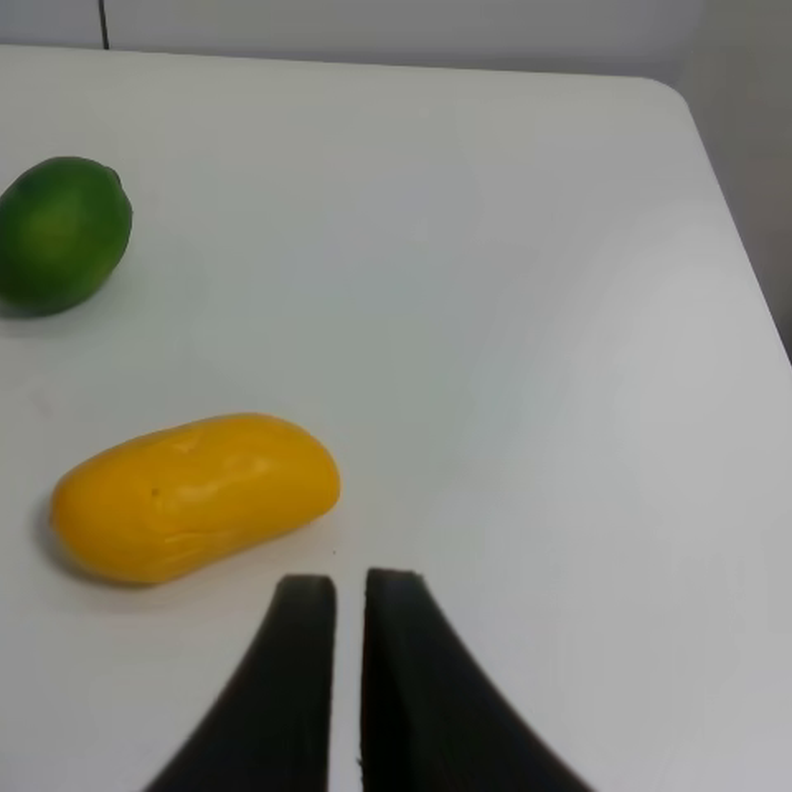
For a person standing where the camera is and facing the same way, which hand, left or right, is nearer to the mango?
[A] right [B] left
[B]
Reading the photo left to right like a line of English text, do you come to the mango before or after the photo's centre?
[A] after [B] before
[B]
